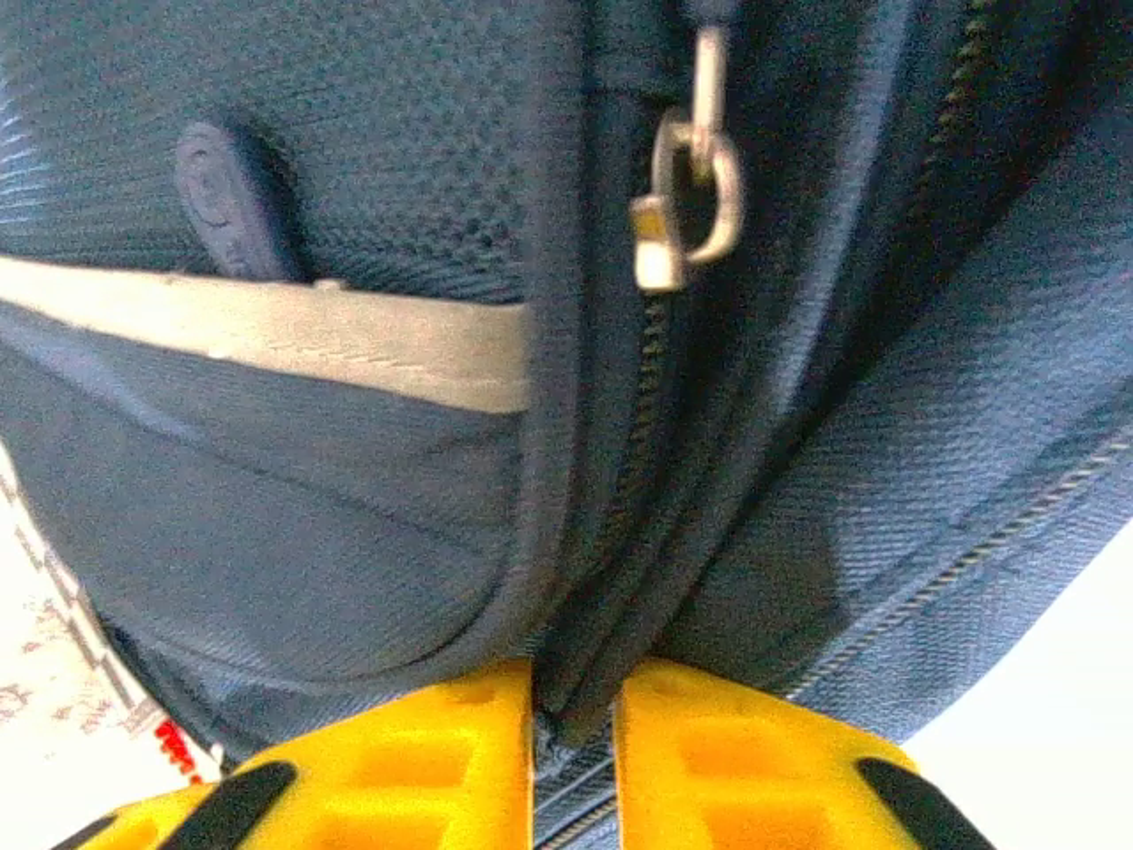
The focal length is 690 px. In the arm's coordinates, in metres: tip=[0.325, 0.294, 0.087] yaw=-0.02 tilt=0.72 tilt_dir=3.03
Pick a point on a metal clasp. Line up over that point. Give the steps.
Metal clasp: pixel (689, 186)
Going straight down, the gripper lands at: (576, 687)
Gap right in the image ≈ 0.010 m
Gap up in the image ≈ 0.064 m
Image right, in the arm's axes = (cos(yaw), sin(yaw)) = (cos(-0.02), sin(-0.02)) = (1.000, -0.020)
Image up, in the arm's axes = (-sin(yaw), cos(yaw)) = (0.020, 1.000)
Move = gap right × image right + gap up × image up = 0.010 × (1.000, -0.020) + 0.064 × (0.020, 1.000) = (0.011, 0.064) m
New position = tip + move = (0.325, 0.294) + (0.011, 0.064) = (0.336, 0.358) m
Length of the move = √(0.011² + 0.064²) = 0.065 m
Already lined up (within 0.02 m)? 0.065 ≥ 0.02, so no
